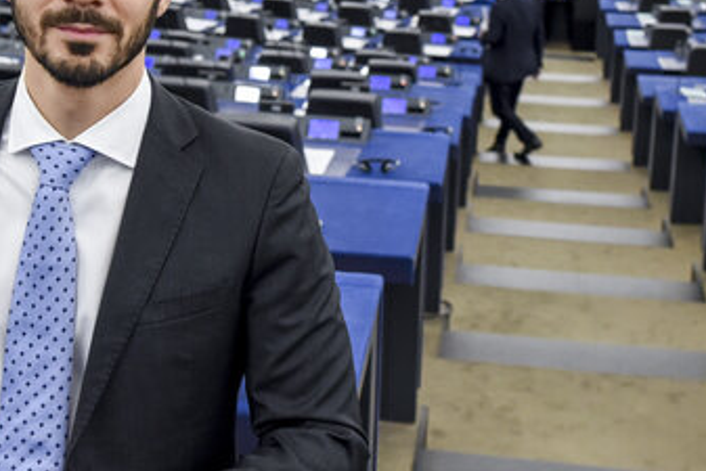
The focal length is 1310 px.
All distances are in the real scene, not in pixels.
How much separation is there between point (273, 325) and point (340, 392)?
0.43 ft

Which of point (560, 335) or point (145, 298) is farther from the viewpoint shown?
point (560, 335)

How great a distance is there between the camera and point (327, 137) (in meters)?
5.57

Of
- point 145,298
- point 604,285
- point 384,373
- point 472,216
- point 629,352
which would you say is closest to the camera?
point 145,298

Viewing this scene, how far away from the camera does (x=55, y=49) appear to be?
1517 millimetres

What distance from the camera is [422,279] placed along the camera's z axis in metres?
4.54

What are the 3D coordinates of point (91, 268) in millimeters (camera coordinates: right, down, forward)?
(-320, 40, 1612)

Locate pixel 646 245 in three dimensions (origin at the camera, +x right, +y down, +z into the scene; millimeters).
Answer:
(1738, 59, 7821)

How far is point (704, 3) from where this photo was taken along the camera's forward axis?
13.4 m

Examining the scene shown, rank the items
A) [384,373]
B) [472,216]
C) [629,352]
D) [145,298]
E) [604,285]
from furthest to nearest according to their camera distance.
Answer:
1. [472,216]
2. [604,285]
3. [629,352]
4. [384,373]
5. [145,298]

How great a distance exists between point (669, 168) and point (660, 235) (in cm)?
118

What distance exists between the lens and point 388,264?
3.75 metres

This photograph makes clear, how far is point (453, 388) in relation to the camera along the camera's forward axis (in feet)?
17.4

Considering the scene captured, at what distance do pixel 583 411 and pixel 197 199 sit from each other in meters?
3.75

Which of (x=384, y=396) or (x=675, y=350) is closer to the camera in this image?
(x=384, y=396)

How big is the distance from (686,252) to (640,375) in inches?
88.7

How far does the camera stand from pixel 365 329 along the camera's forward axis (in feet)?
9.26

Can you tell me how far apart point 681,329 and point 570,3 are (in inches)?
391

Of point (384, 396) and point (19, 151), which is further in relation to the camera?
point (384, 396)

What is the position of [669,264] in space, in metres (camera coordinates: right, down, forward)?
(1.77, 0.16, 7.39)

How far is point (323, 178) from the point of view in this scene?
4.40 m

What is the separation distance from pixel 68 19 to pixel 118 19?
57 millimetres

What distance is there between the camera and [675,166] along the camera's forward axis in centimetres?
808
